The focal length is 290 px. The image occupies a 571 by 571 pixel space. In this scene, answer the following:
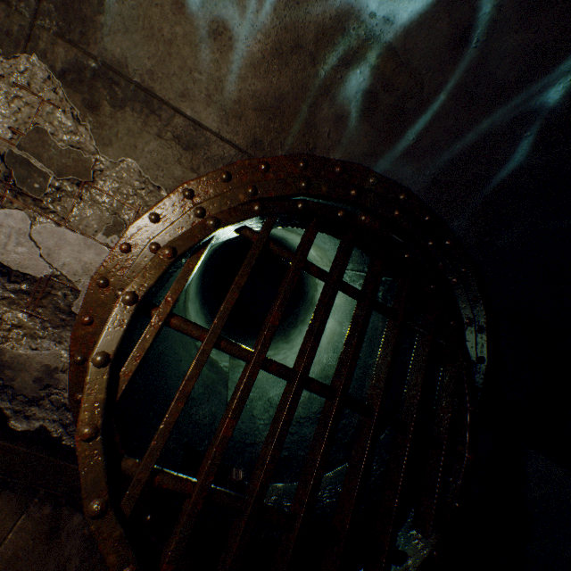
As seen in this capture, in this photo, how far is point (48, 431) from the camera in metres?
2.08

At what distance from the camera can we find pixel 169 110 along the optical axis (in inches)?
72.7

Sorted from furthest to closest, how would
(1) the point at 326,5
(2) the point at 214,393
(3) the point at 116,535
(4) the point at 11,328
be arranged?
1. (2) the point at 214,393
2. (4) the point at 11,328
3. (1) the point at 326,5
4. (3) the point at 116,535

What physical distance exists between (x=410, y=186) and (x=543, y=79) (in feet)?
2.73

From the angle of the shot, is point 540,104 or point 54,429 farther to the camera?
point 54,429

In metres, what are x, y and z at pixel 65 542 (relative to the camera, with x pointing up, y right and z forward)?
(-1.68, -1.44, 1.87)

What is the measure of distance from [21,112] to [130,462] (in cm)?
216

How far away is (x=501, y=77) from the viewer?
1.63m

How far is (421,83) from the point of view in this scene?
1.71 m

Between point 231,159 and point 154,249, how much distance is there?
806 millimetres

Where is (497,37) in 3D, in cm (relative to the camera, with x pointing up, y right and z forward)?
(132, 113, 152)

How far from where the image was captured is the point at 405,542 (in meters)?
1.85

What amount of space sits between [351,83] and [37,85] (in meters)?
1.93

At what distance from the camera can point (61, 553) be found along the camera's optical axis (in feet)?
5.99

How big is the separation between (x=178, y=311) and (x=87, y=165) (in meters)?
2.54

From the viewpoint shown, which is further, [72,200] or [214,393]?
[214,393]

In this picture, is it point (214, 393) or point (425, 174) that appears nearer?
point (425, 174)

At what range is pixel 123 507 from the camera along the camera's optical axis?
131 cm

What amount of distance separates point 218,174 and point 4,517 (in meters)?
2.57

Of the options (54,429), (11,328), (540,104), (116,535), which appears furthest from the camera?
(54,429)

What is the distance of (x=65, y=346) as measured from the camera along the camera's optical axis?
2.03 meters

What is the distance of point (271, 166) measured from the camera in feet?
6.13

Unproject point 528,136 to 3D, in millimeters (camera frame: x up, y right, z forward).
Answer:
(932, 1526, 1792)
